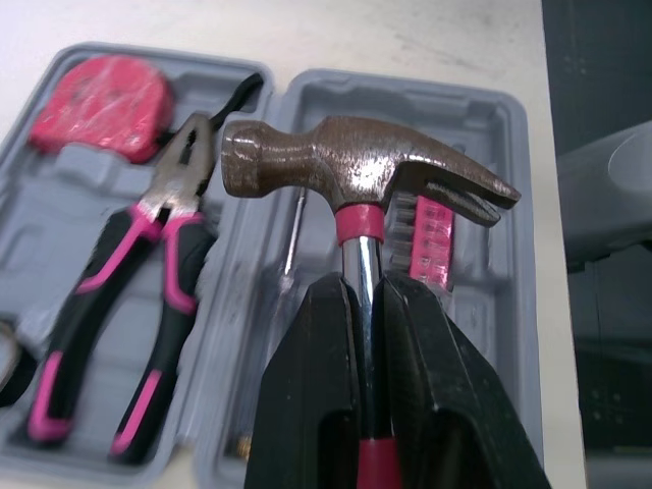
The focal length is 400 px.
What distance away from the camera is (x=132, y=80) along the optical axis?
0.658ft

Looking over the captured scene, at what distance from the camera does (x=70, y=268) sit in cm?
17.1

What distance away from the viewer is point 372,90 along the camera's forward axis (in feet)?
0.647

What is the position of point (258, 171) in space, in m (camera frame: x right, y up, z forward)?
(-0.018, 0.020, 0.105)

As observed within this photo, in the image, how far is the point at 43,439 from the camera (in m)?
0.142

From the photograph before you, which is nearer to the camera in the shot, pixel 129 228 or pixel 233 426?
pixel 233 426

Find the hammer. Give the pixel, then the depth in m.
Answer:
(357, 169), 0.101 m

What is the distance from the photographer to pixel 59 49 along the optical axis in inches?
9.18

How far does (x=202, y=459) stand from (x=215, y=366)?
0.031 m

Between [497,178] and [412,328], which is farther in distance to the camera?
[497,178]

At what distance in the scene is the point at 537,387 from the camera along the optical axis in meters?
0.147

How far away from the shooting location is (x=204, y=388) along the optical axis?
0.145 m

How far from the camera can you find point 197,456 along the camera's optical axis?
13.6 centimetres

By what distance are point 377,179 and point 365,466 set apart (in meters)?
0.063

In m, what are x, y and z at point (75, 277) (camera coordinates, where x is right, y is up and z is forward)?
(-0.107, -0.013, 0.169)

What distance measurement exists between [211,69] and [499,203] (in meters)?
0.171

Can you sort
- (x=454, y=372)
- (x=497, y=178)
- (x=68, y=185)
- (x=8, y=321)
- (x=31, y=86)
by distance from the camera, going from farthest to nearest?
(x=31, y=86)
(x=68, y=185)
(x=8, y=321)
(x=497, y=178)
(x=454, y=372)

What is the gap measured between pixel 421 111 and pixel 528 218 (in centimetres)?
7.4
